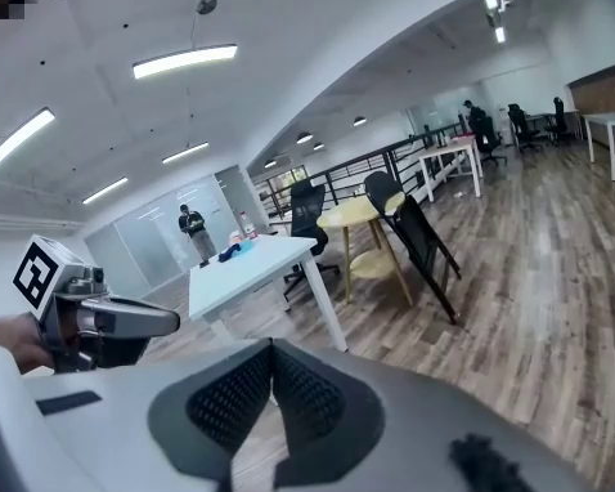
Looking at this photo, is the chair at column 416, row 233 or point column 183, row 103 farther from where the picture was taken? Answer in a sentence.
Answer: My answer is point column 183, row 103.
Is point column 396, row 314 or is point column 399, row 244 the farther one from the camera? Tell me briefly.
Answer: Point column 399, row 244, I'd say.
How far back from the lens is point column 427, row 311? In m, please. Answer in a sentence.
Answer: The depth is 1.17 m.
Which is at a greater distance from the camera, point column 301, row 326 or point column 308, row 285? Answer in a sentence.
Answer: I'd go with point column 308, row 285.
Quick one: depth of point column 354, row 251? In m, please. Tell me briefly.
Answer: Roughly 2.34 m.
